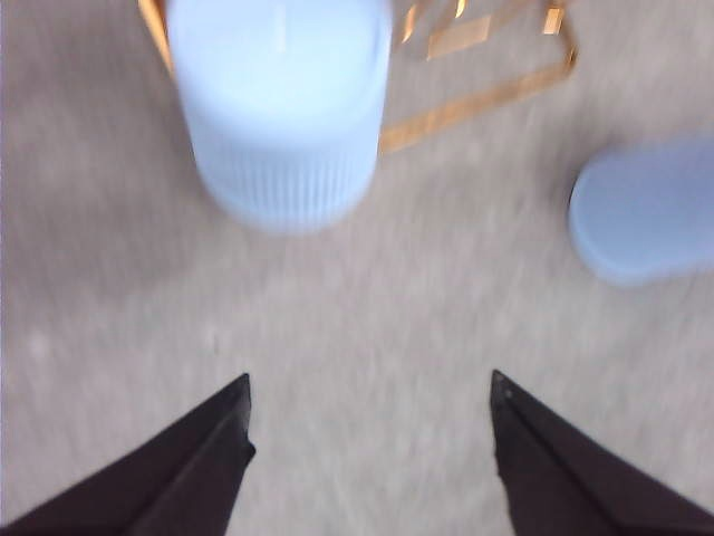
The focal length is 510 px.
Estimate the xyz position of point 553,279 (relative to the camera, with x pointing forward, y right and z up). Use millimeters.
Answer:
(313, 112, -8)

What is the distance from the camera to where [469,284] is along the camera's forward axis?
0.984ft

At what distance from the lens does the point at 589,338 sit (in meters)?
0.32

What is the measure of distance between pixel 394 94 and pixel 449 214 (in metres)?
0.08

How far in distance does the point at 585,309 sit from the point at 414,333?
112 mm

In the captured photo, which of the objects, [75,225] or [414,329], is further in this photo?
[414,329]

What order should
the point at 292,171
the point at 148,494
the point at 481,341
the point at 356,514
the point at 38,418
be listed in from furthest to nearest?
the point at 481,341 > the point at 356,514 > the point at 38,418 > the point at 292,171 > the point at 148,494

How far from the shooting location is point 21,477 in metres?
0.24

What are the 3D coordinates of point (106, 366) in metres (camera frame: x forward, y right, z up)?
(0.252, -0.131, -0.049)

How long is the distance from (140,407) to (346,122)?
182mm

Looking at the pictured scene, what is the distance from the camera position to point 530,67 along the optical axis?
31.7cm

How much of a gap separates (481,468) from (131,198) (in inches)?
9.55

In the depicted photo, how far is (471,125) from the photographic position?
1.003 feet

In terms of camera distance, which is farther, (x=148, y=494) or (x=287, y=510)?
(x=287, y=510)

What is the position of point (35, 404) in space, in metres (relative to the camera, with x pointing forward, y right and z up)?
(0.244, -0.162, -0.066)

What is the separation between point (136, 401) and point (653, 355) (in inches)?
12.05

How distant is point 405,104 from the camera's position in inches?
11.67

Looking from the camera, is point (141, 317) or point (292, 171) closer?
point (292, 171)

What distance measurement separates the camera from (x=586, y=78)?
0.33 meters

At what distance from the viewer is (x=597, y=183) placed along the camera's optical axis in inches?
11.99

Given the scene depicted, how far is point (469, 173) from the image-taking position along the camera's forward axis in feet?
1.00

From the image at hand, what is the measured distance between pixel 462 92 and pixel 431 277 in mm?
113

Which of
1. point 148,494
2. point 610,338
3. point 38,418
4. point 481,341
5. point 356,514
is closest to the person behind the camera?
point 148,494
